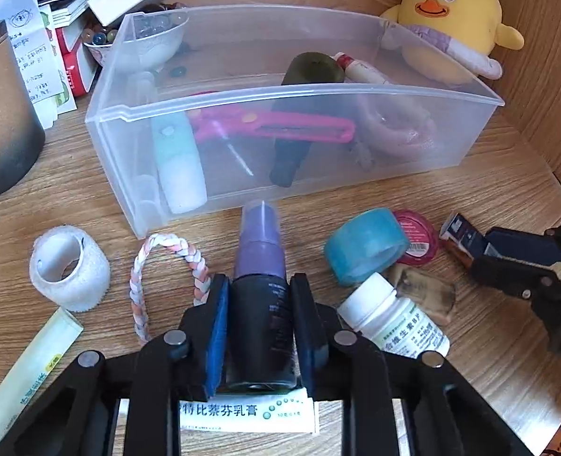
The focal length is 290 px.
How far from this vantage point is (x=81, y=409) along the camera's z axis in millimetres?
46

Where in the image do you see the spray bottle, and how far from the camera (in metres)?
[259, 283], 0.110 metres

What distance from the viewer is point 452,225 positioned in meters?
0.156

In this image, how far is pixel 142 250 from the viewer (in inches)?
5.22

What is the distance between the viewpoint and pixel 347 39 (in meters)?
0.238

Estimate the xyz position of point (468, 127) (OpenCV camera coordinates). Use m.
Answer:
(0.138, -0.069, 0.168)

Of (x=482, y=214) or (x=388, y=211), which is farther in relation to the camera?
(x=482, y=214)

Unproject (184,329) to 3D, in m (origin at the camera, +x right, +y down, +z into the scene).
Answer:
(-0.030, 0.033, 0.085)

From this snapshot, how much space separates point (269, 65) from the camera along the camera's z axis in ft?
0.790

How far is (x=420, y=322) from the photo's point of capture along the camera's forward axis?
0.105 m

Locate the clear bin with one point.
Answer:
(290, 113)

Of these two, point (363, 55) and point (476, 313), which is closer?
point (476, 313)

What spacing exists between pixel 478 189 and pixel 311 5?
0.300m

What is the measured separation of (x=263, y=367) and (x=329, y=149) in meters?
0.106

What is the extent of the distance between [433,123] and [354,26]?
155mm

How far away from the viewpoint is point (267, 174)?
143mm

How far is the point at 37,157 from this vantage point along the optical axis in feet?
0.519

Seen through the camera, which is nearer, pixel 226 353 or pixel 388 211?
pixel 226 353

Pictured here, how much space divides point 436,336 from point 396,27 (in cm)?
27.6
